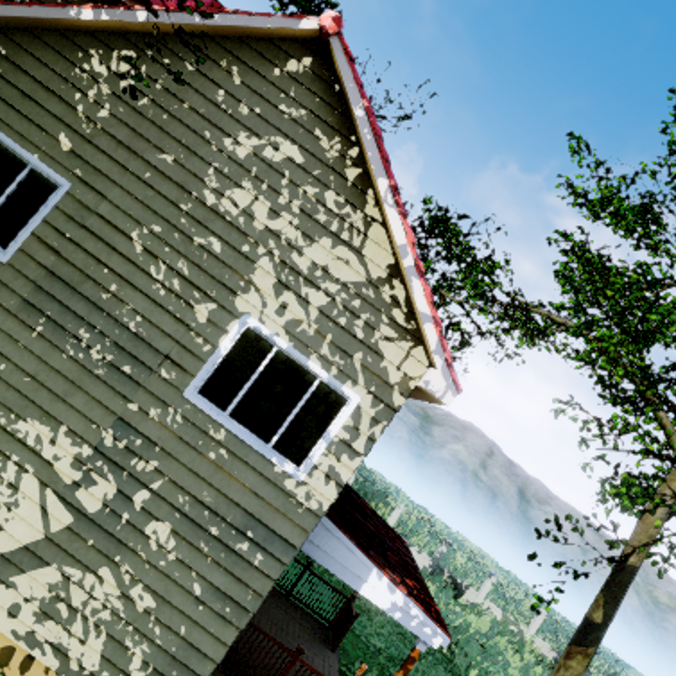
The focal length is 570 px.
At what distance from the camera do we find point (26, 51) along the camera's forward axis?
8.26 meters

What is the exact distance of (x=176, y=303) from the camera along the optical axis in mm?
8029

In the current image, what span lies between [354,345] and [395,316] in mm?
707

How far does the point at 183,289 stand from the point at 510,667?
2246 centimetres

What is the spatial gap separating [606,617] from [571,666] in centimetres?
244

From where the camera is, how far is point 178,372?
796 centimetres

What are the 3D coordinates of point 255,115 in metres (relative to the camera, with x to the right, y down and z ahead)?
(-1.17, -3.21, 8.24)

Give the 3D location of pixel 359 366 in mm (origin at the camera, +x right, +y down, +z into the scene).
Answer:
(317, 387, 8005)

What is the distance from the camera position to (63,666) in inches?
302

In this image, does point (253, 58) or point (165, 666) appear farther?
point (253, 58)

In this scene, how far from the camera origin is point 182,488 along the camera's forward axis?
7.86 metres

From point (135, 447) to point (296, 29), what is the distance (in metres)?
6.23

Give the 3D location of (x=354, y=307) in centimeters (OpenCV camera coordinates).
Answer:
(24, -44, 804)

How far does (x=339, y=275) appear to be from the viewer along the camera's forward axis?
8073 millimetres

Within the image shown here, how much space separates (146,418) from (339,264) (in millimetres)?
3366

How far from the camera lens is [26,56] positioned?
8247 mm

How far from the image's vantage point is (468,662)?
20548 millimetres

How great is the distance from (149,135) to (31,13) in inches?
88.4

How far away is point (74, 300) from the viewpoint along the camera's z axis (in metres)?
8.02
